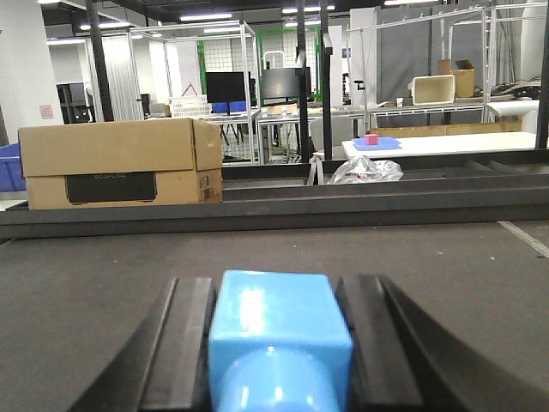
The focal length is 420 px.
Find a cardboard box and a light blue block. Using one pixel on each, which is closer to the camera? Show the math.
Cardboard box: pixel (166, 160), depth ≈ 105.9 cm
Light blue block: pixel (280, 349), depth ≈ 8.1 cm
Compare the depths: 8.1 < 105.9
Answer: light blue block
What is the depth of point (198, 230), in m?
1.070
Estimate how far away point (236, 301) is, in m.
0.094
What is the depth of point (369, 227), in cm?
102.1
